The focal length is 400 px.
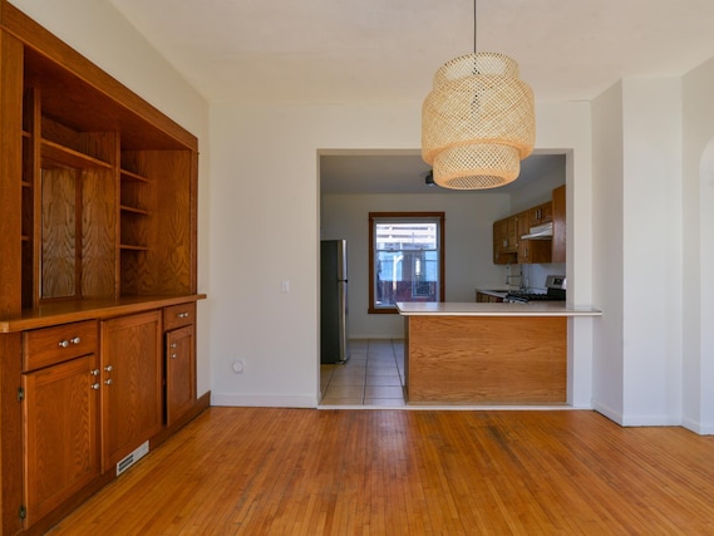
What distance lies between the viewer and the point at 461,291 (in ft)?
22.4

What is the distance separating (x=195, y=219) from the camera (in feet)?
10.5

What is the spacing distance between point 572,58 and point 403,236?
440 cm

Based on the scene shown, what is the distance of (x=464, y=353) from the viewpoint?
345cm

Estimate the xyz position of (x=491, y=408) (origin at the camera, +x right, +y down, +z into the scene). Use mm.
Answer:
(1133, 1185, 3361)

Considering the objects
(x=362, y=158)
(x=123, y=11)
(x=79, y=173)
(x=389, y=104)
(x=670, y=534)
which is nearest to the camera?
(x=670, y=534)

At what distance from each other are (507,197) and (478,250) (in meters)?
1.00

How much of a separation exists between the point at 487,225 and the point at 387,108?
3932mm

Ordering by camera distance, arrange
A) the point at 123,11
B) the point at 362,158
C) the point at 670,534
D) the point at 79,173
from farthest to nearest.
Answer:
the point at 362,158, the point at 79,173, the point at 123,11, the point at 670,534

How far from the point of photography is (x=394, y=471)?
234 centimetres

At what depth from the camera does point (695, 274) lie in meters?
2.80

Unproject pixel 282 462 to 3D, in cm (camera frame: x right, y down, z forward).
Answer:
(-45, 119, 248)

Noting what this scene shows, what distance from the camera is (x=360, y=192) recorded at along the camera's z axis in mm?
6684

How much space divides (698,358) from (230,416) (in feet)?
11.5

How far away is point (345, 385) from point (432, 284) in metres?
3.35

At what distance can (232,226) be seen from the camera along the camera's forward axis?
348 centimetres

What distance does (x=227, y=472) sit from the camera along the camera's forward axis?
7.75 ft

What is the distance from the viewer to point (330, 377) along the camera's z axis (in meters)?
4.45

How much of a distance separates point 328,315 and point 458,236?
9.46 feet

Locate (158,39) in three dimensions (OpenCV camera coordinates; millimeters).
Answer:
(-1235, -1424, 2544)

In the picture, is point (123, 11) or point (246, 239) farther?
point (246, 239)

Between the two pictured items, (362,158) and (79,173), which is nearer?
(79,173)

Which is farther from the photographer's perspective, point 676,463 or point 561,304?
point 561,304
